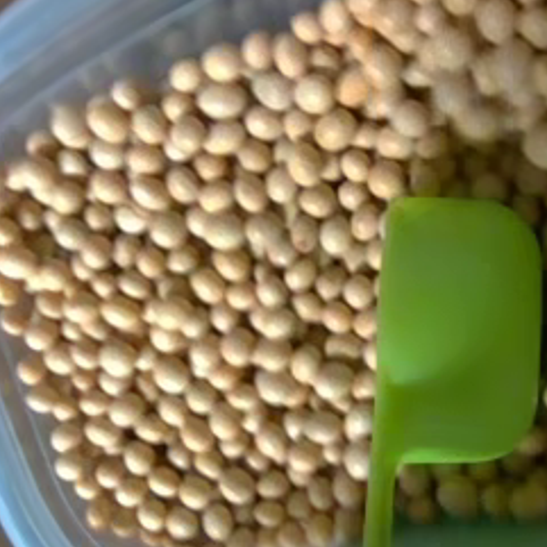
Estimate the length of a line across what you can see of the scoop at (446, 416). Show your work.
Real size ≈ 2.3 cm
Opposite edges: (376, 412), (530, 422)
Size in pixels = √((530 - 376)² + (422 - 412)²) = 154 px
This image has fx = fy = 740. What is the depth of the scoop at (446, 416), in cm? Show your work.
Depth = focal length × real size / size in pixels = 740 × 2.3 / 154 = 11.1 cm
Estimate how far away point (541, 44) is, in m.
0.104
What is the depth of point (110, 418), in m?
0.152
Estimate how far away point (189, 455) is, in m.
0.146
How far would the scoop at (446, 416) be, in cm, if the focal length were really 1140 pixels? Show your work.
Depth = focal length × real size / size in pixels = 1140 × 2.3 / 154 = 17.0 cm
